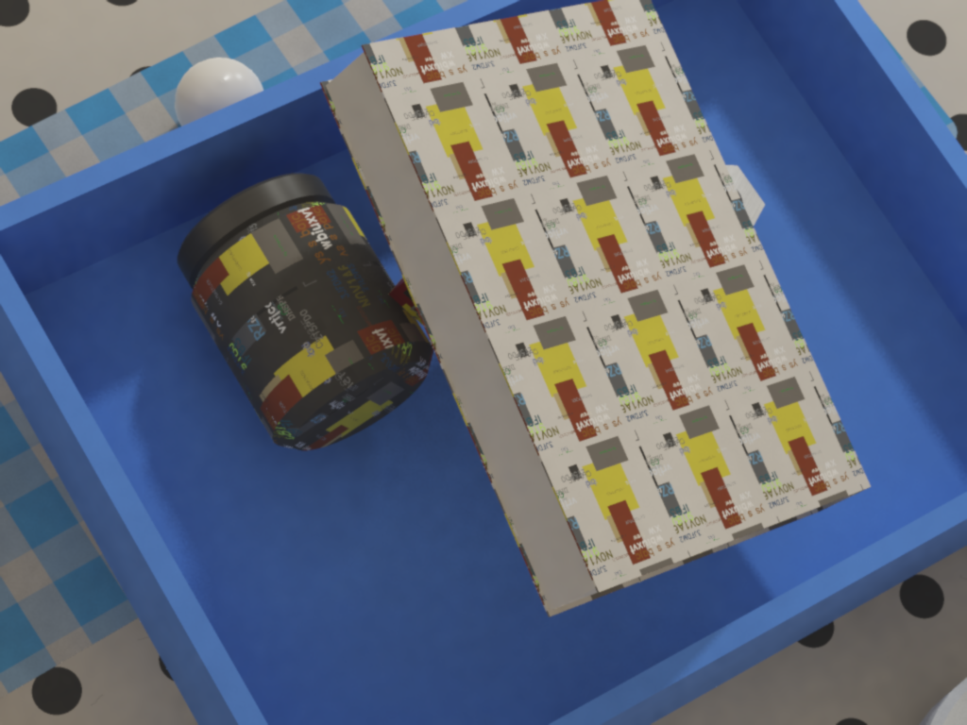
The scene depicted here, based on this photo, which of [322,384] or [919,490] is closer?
[322,384]

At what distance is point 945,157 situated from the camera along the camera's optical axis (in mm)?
1101

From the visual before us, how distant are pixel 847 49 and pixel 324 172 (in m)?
0.240

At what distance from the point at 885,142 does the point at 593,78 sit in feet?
0.562

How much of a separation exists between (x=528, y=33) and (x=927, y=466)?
0.270 m

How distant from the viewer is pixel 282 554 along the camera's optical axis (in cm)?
105.8

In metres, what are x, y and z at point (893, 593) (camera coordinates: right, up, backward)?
(0.178, -0.100, -1.098)

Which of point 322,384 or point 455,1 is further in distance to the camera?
point 455,1

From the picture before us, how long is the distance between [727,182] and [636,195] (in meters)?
0.052

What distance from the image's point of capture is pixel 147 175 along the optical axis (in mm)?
1048

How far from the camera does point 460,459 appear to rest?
1.087m

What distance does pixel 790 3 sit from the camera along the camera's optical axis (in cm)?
115.9

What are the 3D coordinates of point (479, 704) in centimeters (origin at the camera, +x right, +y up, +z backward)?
(-0.2, -14.1, -104.5)

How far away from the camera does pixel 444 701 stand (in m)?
1.044

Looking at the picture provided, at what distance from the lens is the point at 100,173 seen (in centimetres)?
103.5

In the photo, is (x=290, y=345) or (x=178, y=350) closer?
(x=290, y=345)

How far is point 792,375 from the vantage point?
3.402 ft

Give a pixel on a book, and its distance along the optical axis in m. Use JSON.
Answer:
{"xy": [592, 292], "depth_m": 0.993}
